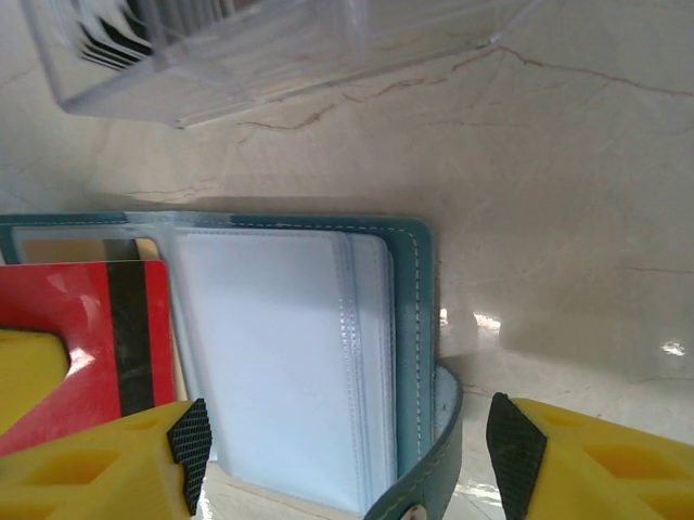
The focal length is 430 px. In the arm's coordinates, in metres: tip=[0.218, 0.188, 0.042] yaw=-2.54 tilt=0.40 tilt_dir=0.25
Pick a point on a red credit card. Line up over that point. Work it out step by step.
Red credit card: pixel (106, 308)
Going straight down, the gripper lands at: (390, 349)
Offset right in the image ≈ -0.088 m
Offset up in the image ≈ 0.007 m
Image right, in the arm's axes = (cos(yaw), sin(yaw)) = (cos(-2.54), sin(-2.54)) = (-0.824, -0.566)
Image up, in the arm's axes = (-sin(yaw), cos(yaw)) = (0.566, -0.824)
Move = offset right × image right + offset up × image up = -0.088 × (-0.824, -0.566) + 0.007 × (0.566, -0.824) = (0.076, 0.044) m
Goal = tip + move = (0.218, 0.188) + (0.076, 0.044) = (0.294, 0.232) m
Length of the move = √(0.076² + 0.044²) = 0.088 m
Lined up to begin with (within 0.02 m)? 0.088 ≥ 0.02, so no
